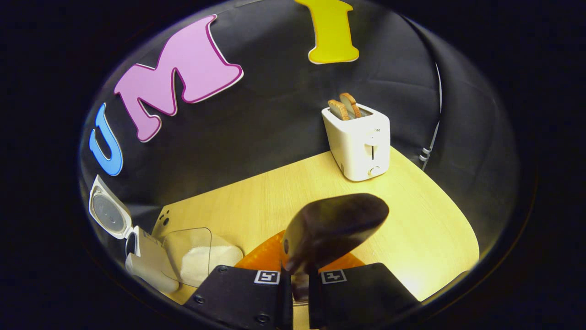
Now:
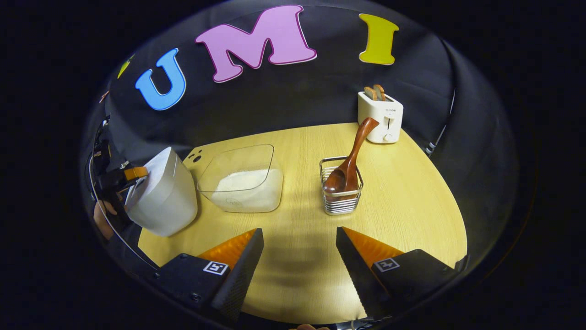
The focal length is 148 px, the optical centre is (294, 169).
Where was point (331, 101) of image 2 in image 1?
[288, 132]
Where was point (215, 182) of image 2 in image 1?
[181, 258]
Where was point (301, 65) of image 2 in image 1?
[229, 93]
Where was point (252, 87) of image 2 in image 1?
[185, 138]
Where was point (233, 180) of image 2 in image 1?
[194, 260]
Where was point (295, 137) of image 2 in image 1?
[256, 188]
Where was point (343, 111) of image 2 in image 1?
[309, 139]
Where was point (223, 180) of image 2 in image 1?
[185, 258]
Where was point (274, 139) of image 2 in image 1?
[232, 196]
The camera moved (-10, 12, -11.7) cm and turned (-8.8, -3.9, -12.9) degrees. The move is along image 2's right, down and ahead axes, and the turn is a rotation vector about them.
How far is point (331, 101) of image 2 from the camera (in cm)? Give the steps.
In image 1: (288, 132)
Lens distortion: too large to triangulate
Estimated depth ~ 50.5 cm
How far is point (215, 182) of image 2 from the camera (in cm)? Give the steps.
In image 1: (181, 258)
Lens distortion: too large to triangulate
Estimated depth ~ 39.2 cm
